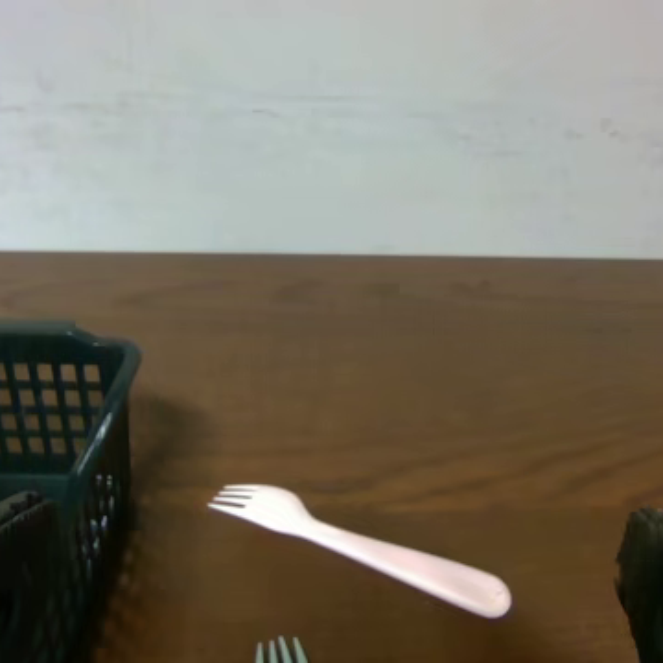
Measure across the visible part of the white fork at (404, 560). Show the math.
Actual size ≈ 15.9 cm
Edge pixels: (222, 488), (510, 603)
Size in pixels = √((510 − 222)² + (603 − 488)²) = 310 px
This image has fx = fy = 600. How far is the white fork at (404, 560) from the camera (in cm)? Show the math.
Distance = focal length × actual size ÷ size in pixels = 600 × 15.9 ÷ 310 = 30.8 cm
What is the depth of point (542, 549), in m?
0.307
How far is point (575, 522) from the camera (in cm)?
32.4
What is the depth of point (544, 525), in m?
0.320
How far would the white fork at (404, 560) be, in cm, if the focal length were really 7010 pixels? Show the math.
Distance = focal length × actual size ÷ size in pixels = 7010 × 15.9 ÷ 310 = 359.5 cm
